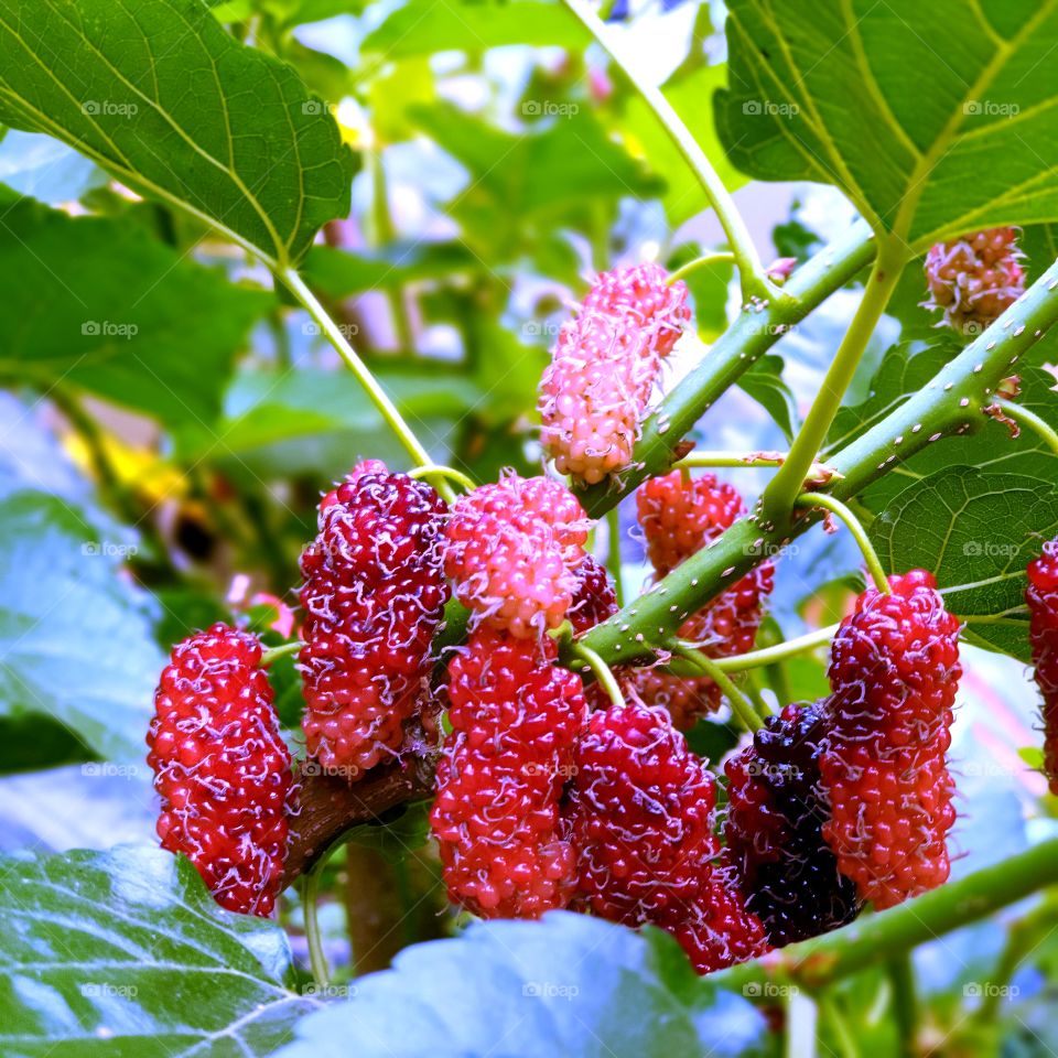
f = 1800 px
Any idea how wide the pink unripe mulberry at column 608, row 370 is in m? Tell me briefly.
Edge to edge, the pink unripe mulberry at column 608, row 370 spans 0.010 m.
Any idea how wide the red mulberry at column 893, row 738 is in m? Tell me briefly.
Edge to edge, the red mulberry at column 893, row 738 spans 0.010 m.
Any idea how wide the brown twig is in m? Tell me briefly.
Edge to edge, the brown twig spans 0.007 m.
